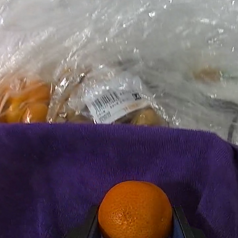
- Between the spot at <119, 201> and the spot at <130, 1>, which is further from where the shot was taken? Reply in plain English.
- I think the spot at <130, 1>.
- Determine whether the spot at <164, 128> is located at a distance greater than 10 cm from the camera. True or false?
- True
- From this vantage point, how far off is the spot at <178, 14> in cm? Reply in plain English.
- Close to 16.4 cm.
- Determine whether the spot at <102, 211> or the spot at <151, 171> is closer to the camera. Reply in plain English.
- The spot at <102, 211> is closer.
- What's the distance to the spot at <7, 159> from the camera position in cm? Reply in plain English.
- Roughly 18.9 cm from the viewpoint.
